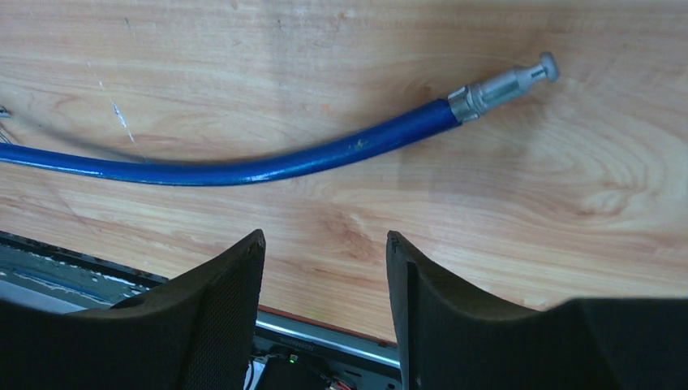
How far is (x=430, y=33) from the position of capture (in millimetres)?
116

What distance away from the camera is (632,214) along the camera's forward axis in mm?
135

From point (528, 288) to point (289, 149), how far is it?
0.469ft

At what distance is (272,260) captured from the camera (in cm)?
24.5

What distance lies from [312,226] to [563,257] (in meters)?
0.128

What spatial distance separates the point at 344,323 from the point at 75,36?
0.808 feet

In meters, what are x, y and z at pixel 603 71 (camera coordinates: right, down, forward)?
(0.081, -0.038, 0.106)

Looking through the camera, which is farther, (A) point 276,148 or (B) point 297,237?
(B) point 297,237

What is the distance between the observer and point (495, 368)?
5.2 centimetres

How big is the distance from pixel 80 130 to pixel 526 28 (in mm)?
246

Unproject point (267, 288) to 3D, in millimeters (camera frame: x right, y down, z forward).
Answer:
(-58, 75, 275)

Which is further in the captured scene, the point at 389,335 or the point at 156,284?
the point at 156,284

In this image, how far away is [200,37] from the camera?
145mm

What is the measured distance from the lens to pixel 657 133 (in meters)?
0.113

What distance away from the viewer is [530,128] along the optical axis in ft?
0.413

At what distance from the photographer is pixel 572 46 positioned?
105 mm

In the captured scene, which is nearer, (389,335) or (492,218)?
(492,218)
